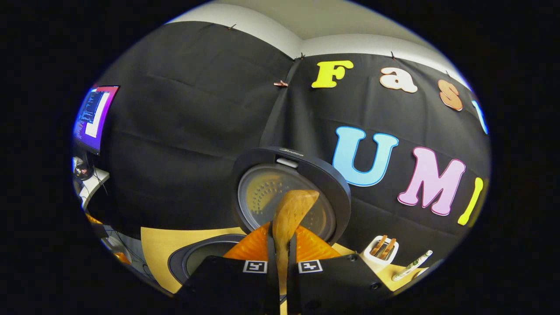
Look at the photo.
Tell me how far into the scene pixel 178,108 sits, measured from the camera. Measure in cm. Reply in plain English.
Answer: Relative to the camera, pixel 178,108 sits at a depth of 70 cm.
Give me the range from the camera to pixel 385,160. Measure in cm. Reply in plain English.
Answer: The depth of pixel 385,160 is 56 cm.
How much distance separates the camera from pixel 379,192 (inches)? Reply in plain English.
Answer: The range from the camera to pixel 379,192 is 22 in.
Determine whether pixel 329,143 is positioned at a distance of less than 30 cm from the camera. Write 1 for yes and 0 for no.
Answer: 0
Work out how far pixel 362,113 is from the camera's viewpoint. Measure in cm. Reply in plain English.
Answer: The estimated depth of pixel 362,113 from the camera is 65 cm.
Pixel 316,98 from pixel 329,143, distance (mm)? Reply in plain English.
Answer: Pixel 329,143 lies at a distance from pixel 316,98 of about 382 mm.
